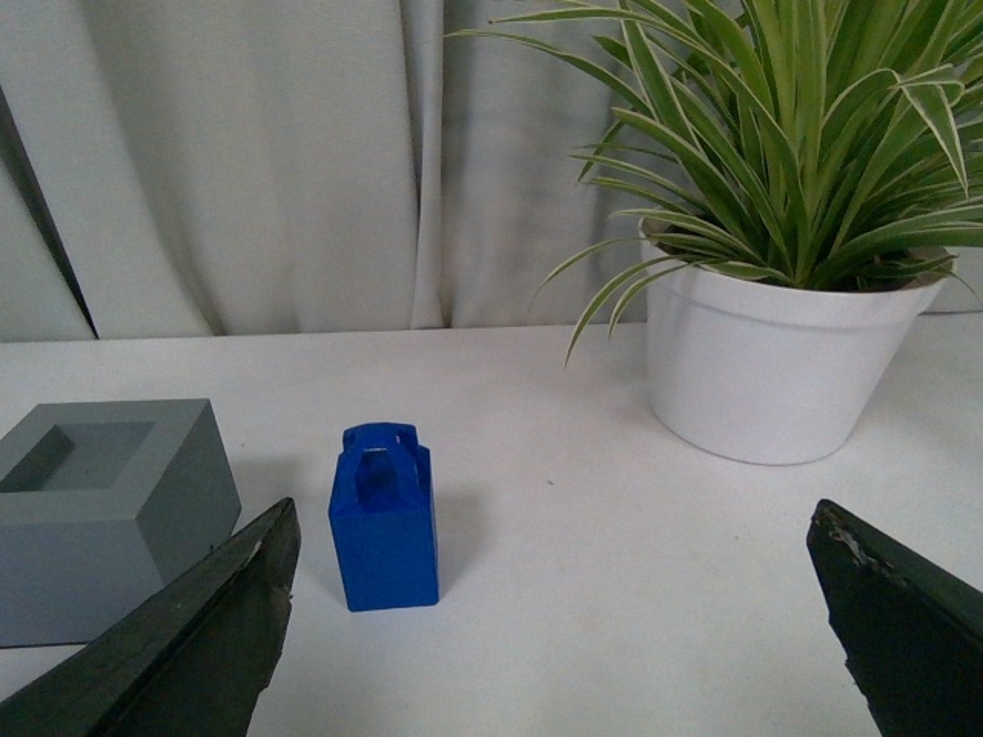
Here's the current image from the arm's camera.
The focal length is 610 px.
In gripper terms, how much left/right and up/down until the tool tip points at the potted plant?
Right by 6.1 inches / up by 1.1 inches.
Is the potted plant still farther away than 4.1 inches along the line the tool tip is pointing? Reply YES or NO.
YES.
